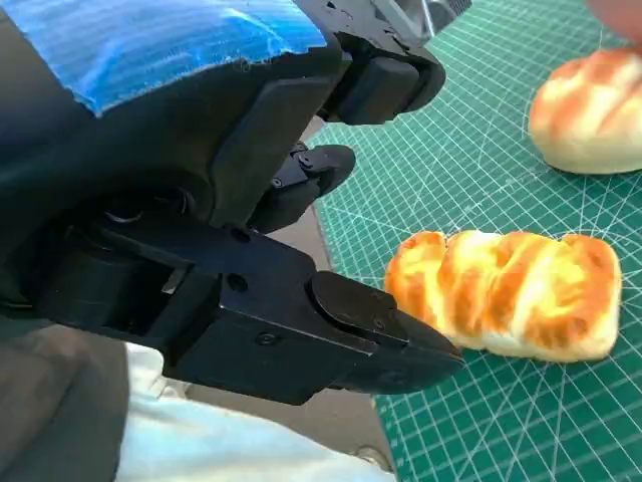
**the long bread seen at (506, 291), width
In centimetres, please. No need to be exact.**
Something like 6 cm.

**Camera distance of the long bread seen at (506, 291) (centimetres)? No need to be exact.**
Somewhere near 17 cm.

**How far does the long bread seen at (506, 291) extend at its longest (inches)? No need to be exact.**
Best guess, 4 in.

